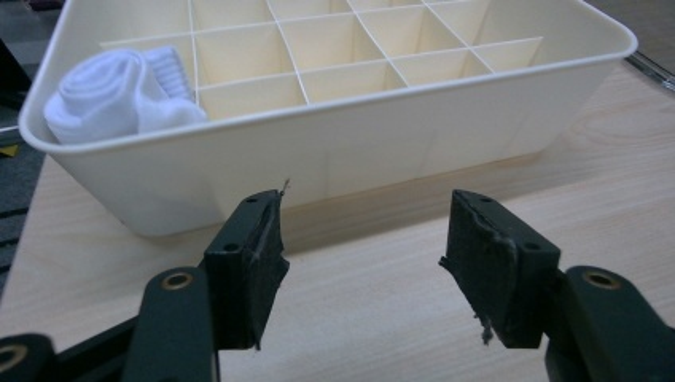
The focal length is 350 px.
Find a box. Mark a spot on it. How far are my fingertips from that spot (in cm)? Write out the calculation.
Where the fingertips would meet: at (366, 214), depth: about 11.4 cm
Box: at (382, 136), depth: about 16.7 cm
Ahead = object depth - fingertip depth = 16.7 - 11.4 = 5.3 cm
Right of the fingertips: about 1.2 cm
Down from the fingertips: about -3.4 cm
Total distance = sqrt(ahead^2 + right^2 + down^2) = sqrt(5.3^2 + 1.2^2 + (-3.4)^2) = 6.4 cm
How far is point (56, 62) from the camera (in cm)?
16.1
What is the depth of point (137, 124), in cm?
14.1
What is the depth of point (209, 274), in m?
0.071
